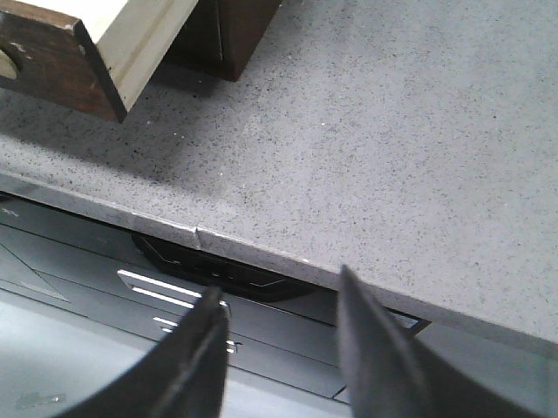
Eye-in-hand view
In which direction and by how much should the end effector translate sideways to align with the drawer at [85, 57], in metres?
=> Around 0.104 m to the left.
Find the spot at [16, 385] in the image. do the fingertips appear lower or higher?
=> The fingertips are higher in the image.
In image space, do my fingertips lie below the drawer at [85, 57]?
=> Yes.
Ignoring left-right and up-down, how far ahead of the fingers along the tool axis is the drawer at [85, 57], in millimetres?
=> The drawer at [85, 57] is 141 mm ahead.
